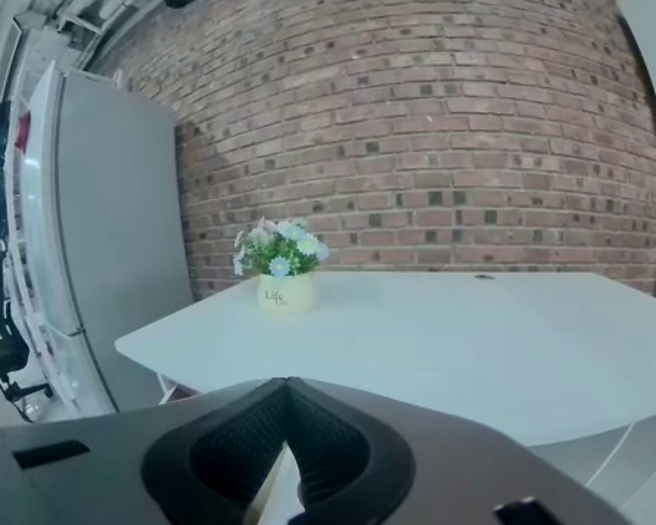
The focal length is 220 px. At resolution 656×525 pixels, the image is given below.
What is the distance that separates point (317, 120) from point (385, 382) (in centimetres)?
75.9

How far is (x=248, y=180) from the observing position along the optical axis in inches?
30.34

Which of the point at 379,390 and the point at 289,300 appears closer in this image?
the point at 379,390

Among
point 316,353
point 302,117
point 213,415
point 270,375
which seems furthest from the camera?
point 302,117

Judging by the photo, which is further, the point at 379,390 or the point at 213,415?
the point at 379,390

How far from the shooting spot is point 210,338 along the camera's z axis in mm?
324

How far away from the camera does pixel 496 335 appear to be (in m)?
0.296

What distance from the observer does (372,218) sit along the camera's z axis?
2.328ft

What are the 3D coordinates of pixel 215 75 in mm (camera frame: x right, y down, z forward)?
(-438, -788, 696)

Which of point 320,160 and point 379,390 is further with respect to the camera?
point 320,160

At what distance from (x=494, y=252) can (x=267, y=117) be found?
891 mm

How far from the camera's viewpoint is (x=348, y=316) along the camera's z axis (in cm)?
40.5

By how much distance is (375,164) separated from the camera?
67.3 centimetres

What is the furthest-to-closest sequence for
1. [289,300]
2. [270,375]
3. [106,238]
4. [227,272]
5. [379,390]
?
1. [227,272]
2. [106,238]
3. [289,300]
4. [270,375]
5. [379,390]

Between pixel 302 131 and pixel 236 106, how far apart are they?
309 mm

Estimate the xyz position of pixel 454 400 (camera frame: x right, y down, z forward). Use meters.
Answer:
(0.131, 0.136, 0.191)

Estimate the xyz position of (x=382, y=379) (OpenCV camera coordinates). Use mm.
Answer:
(64, 131, 233)

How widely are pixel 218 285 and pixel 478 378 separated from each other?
944mm

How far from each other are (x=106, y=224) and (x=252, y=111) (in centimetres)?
64.6

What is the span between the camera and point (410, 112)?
61.4cm

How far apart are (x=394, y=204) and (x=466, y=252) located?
276mm

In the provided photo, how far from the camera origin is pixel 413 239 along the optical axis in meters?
0.694

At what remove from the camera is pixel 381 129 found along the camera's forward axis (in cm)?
64.4
